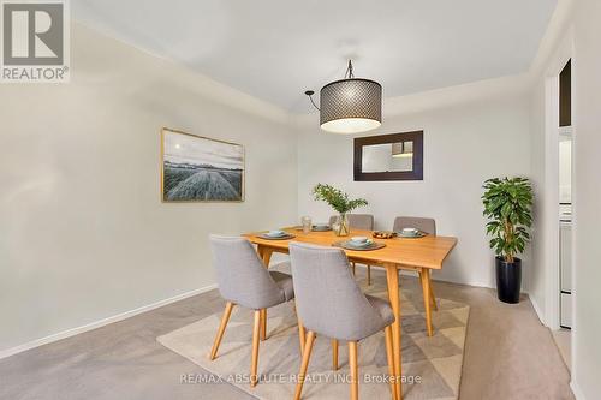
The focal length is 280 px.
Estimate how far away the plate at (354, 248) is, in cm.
176.6
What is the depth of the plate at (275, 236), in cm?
219.7
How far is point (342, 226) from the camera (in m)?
2.283
